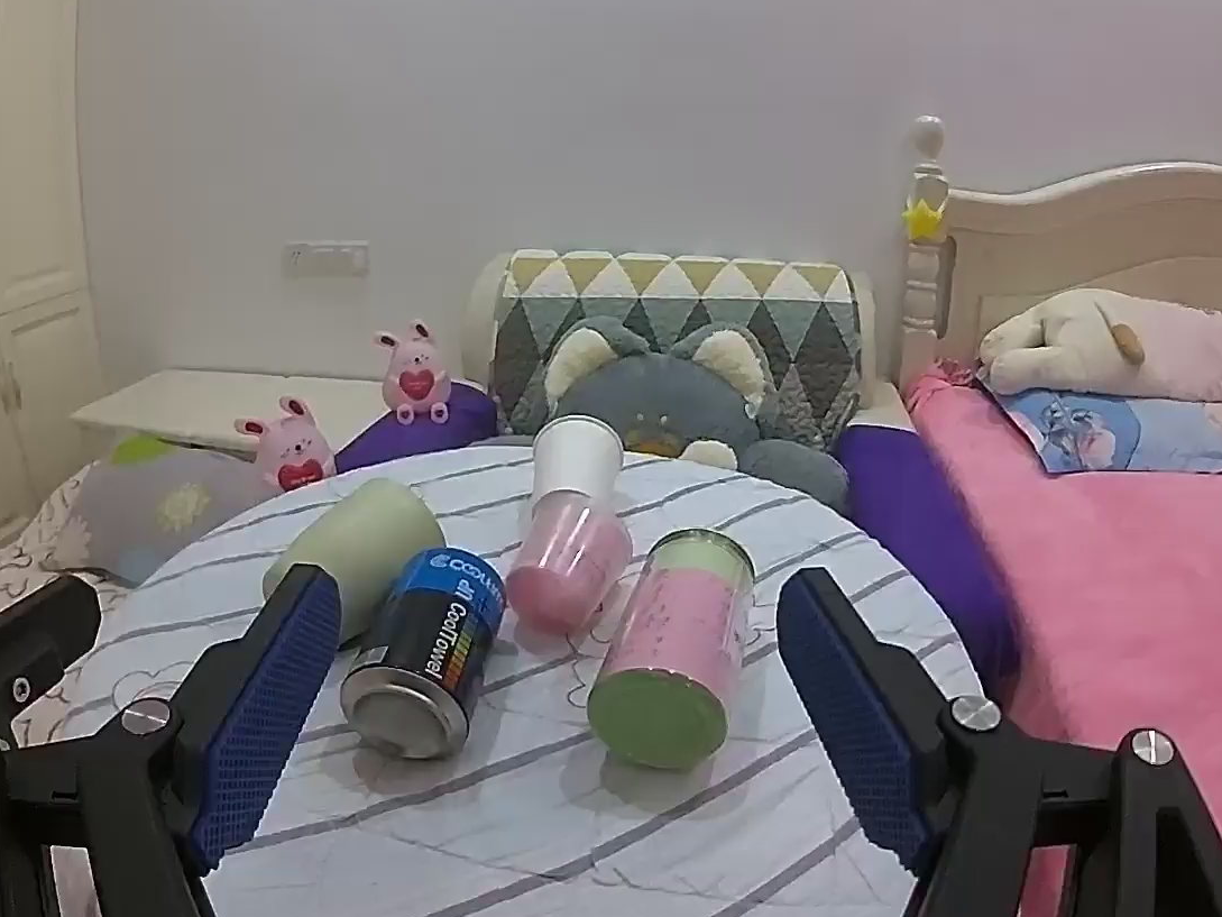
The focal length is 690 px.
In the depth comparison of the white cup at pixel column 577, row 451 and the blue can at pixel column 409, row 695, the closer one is the blue can.
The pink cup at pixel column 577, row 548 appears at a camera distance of 40.6 cm.
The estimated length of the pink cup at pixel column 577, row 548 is 8.6 cm.
